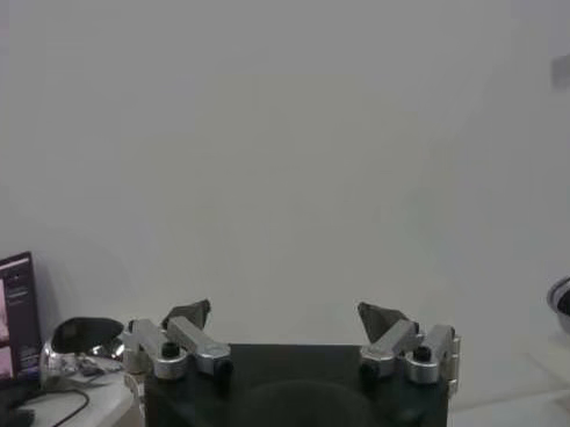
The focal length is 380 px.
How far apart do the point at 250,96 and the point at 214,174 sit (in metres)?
0.153

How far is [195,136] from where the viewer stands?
0.695m

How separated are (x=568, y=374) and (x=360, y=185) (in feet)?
1.323

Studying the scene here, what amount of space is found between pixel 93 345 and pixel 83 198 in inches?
10.99

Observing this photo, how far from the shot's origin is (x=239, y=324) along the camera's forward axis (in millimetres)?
693

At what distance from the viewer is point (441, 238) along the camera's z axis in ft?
2.120

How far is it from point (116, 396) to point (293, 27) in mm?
652

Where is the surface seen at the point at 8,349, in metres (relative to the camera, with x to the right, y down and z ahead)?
(-0.529, 0.260, 0.703)

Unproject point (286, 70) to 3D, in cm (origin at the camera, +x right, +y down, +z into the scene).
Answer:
(0.2, -25.0, 66.7)

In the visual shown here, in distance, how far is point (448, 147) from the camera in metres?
0.640

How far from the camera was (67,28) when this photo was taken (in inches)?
28.01

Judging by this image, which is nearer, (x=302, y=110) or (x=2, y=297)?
(x=302, y=110)

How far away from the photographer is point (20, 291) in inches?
28.18

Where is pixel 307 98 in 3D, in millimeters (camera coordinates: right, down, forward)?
(38, -200, 665)

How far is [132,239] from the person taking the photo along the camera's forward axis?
0.720 meters

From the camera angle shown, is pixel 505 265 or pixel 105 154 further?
pixel 105 154

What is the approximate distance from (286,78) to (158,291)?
0.457 m

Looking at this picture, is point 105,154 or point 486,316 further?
point 105,154

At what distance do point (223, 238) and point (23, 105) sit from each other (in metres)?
0.486

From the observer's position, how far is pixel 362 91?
25.72 inches

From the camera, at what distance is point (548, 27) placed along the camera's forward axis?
0.611 m
